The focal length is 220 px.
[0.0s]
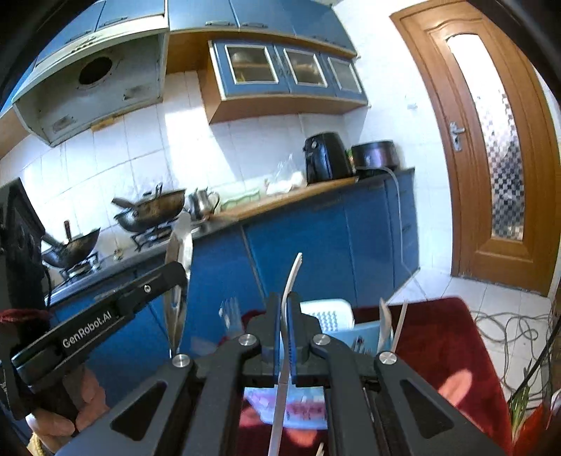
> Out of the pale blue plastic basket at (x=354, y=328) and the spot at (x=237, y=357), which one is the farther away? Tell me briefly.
That's the pale blue plastic basket at (x=354, y=328).
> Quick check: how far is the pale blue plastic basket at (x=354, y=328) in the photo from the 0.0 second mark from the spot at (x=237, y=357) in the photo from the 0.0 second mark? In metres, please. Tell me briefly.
I'd say 0.196 meters.
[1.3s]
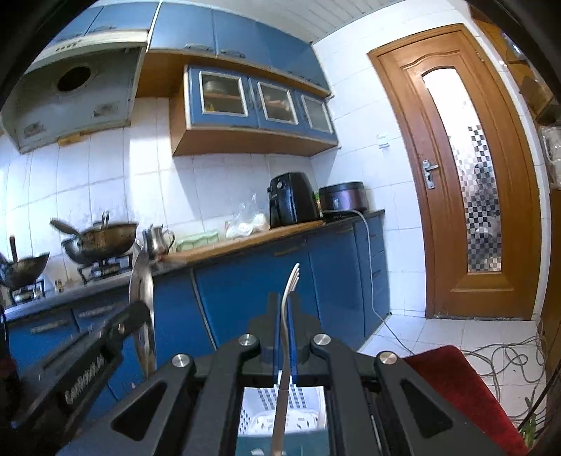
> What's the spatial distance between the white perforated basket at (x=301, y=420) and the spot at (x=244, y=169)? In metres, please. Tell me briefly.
1.292 meters or so.
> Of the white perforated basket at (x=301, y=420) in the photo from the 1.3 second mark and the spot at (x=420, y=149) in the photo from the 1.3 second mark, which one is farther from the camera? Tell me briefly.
Looks like the spot at (x=420, y=149) in the photo from the 1.3 second mark.
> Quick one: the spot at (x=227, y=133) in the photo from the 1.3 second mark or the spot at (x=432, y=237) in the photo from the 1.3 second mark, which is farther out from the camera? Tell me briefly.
I think the spot at (x=432, y=237) in the photo from the 1.3 second mark.
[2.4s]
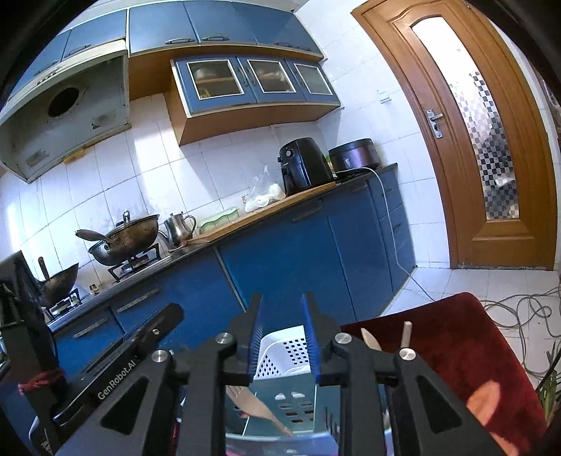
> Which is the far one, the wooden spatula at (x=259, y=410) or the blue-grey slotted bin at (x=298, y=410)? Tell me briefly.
The farther one is the blue-grey slotted bin.
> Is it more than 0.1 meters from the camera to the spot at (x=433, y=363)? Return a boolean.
true
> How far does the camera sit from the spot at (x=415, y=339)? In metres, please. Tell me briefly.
I'd estimate 0.273 meters.
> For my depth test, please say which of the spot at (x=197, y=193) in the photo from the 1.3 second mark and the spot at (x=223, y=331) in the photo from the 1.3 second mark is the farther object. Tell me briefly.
The spot at (x=197, y=193) in the photo from the 1.3 second mark lies farther out.
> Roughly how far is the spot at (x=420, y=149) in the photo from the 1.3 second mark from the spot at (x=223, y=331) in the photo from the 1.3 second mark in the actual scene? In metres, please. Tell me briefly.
Looks like 1.399 meters.
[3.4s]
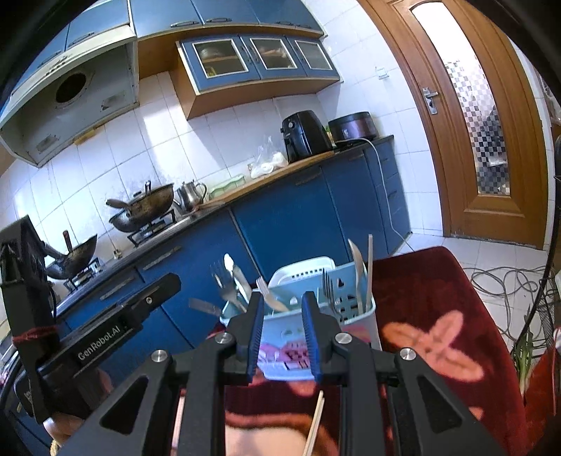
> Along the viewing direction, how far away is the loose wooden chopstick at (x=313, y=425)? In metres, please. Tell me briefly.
0.190 meters.
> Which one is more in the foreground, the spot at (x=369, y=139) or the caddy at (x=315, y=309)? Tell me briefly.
The caddy at (x=315, y=309) is closest.
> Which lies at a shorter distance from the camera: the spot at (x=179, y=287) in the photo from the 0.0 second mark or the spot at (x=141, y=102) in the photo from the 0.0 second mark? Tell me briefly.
I'd say the spot at (x=179, y=287) in the photo from the 0.0 second mark.
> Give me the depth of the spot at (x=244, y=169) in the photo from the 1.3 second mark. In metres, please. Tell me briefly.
It's about 1.276 meters away.
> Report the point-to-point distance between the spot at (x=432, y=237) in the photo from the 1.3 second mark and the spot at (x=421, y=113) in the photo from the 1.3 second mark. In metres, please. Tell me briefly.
Just about 0.788 meters.
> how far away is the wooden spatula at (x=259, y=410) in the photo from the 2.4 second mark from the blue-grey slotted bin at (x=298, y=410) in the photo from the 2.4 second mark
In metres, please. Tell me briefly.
0.051 meters or so.
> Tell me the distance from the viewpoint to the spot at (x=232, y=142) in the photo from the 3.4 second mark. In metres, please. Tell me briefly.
The spot at (x=232, y=142) in the photo from the 3.4 second mark sits about 1.195 meters away.
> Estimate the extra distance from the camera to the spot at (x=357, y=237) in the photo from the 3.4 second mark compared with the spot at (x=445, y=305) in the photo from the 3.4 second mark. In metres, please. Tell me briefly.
0.843 meters farther.
